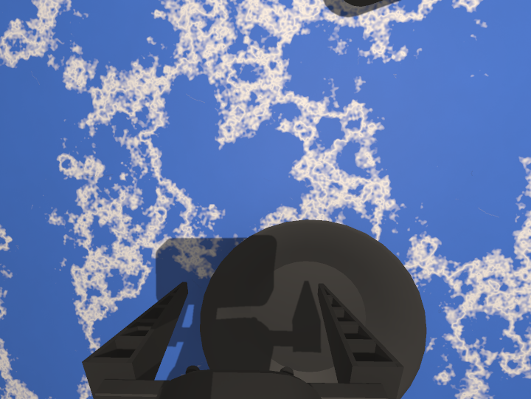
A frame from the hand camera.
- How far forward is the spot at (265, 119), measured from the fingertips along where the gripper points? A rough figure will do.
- 63 mm
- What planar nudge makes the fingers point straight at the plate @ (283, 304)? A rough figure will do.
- 23 mm to the right, 34 mm down
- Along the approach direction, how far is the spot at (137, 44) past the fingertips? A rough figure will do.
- 82 mm
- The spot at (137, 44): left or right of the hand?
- Left
